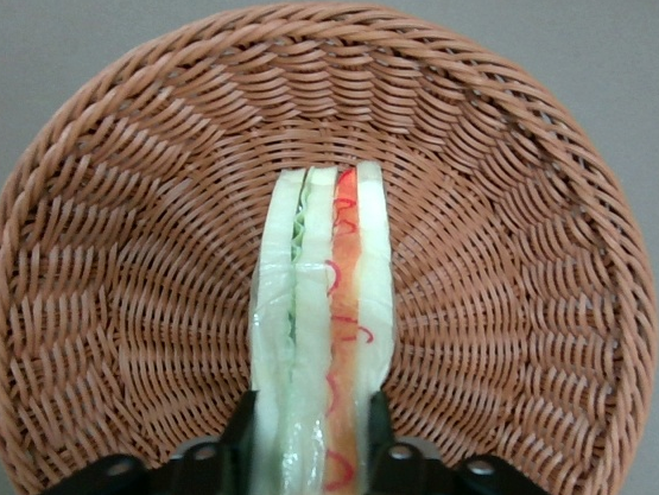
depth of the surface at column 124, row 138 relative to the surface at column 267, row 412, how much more That's about 52 mm.
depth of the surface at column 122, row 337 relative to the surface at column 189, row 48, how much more That's about 58 mm.
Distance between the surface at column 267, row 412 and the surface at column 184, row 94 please 137 mm or so.
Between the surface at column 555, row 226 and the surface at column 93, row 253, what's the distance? approx 219 mm
